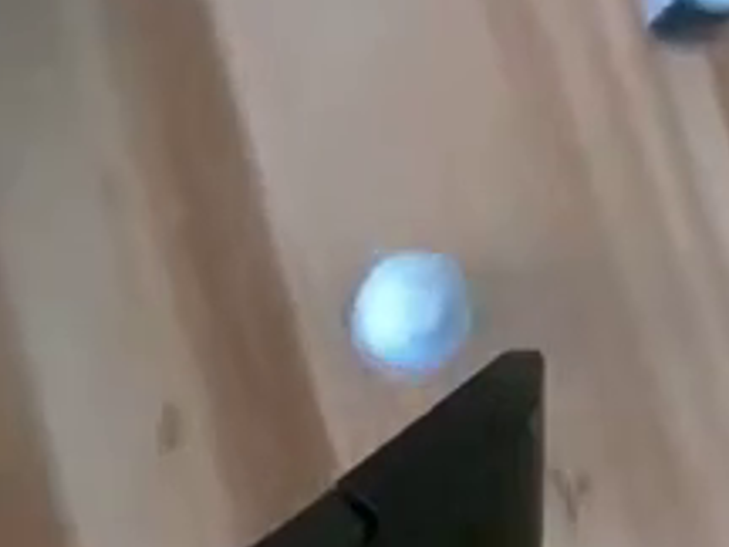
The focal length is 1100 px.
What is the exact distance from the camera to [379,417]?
19.9cm

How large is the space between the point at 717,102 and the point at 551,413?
0.067 metres

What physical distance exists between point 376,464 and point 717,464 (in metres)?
0.134

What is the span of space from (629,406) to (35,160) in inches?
4.43

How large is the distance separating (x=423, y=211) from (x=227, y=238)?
3.4 cm

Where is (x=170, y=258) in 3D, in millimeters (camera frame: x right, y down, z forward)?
(-32, -3, 201)

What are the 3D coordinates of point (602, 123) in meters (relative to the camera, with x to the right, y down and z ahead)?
(0.045, -0.028, 0.202)

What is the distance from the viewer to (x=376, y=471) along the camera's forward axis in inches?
3.16

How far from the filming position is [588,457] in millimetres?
198

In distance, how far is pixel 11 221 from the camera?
0.660 ft

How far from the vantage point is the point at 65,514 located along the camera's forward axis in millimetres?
198

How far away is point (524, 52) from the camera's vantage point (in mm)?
203

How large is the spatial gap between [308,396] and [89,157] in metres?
0.056

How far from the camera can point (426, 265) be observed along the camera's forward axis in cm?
16.6

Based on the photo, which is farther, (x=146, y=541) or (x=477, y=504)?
(x=146, y=541)

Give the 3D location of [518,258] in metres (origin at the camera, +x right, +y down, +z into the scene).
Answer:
(0.028, -0.003, 0.200)

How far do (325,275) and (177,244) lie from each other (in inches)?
1.01

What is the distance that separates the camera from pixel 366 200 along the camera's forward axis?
201 millimetres

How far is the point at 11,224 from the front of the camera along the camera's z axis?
0.659 ft

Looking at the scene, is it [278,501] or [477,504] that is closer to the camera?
[477,504]
